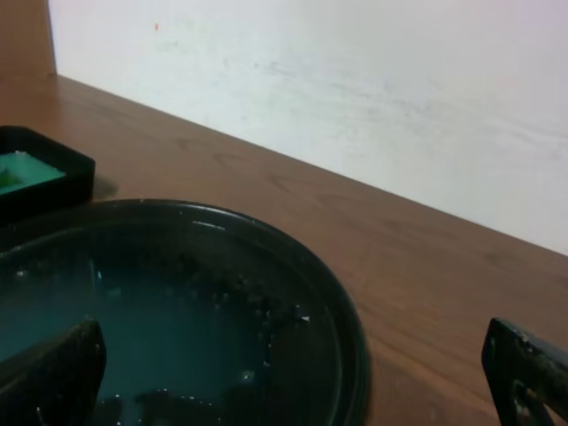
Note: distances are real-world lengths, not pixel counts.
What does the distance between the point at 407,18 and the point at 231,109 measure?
34.4 centimetres

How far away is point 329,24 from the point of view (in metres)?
0.575

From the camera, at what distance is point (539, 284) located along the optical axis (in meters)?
0.454

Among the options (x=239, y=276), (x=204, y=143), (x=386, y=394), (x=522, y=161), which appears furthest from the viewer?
(x=204, y=143)

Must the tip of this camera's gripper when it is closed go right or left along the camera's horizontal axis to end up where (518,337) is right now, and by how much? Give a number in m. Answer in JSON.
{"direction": "right", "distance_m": 0.050}

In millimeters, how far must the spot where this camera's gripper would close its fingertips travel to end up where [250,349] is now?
226

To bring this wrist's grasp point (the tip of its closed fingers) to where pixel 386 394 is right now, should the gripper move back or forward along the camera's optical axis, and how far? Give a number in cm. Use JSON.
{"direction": "forward", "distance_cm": 19.6}

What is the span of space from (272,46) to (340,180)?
24.8 centimetres

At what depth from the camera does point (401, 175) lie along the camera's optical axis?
0.599m

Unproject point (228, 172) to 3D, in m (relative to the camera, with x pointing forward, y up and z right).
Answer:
(0.601, 0.064, -0.086)

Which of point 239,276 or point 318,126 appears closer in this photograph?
point 239,276

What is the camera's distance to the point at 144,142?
0.657m

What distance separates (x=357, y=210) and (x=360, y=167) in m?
0.109

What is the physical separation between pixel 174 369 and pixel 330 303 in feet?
0.488

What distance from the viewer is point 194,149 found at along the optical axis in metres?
0.657

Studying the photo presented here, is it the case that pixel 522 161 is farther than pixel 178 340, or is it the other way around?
pixel 522 161

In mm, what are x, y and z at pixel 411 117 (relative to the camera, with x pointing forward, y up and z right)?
(561, 140, 187)

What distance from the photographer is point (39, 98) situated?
776 mm

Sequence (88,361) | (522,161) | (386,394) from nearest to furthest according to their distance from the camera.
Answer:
(88,361) < (386,394) < (522,161)

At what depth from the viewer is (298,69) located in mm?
625

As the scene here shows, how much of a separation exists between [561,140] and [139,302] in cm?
52.5

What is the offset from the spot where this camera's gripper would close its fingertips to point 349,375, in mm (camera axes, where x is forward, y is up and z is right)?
(197, -90, 49)

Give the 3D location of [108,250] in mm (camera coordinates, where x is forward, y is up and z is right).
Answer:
(386, -37, -177)

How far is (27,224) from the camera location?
0.389 m

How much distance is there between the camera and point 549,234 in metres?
0.521

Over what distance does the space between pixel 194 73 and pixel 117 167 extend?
276mm

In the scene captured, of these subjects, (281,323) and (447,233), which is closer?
(281,323)
